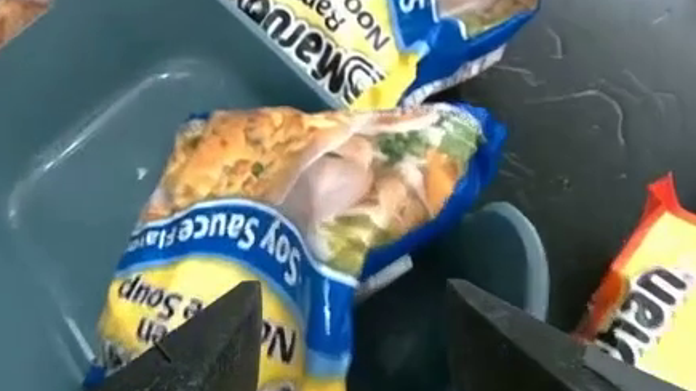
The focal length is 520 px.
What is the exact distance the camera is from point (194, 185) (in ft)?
0.528

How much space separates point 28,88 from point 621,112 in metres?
0.236

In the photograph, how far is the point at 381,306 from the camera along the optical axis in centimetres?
19.0

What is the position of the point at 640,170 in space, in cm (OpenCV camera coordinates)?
(11.0, -0.9, 20.4)

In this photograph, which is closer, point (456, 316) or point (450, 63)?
point (456, 316)

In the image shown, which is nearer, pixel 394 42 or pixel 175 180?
pixel 175 180

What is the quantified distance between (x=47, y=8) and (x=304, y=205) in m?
0.139

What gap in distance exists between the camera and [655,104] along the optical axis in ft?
0.700

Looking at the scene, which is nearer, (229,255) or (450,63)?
(229,255)

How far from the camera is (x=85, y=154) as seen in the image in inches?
8.87

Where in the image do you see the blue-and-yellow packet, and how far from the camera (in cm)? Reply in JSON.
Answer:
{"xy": [285, 239], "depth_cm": 13.1}

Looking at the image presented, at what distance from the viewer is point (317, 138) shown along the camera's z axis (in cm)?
13.2

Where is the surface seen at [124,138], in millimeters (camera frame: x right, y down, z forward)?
(-99, -25, 226)

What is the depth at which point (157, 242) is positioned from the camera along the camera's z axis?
0.161 m

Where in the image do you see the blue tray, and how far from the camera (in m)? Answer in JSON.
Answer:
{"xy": [16, 175], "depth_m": 0.217}

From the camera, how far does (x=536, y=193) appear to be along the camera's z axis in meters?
0.205

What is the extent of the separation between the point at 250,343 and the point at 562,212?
0.150m

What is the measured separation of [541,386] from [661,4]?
0.219 m

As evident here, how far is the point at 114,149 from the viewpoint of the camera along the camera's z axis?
0.225 meters
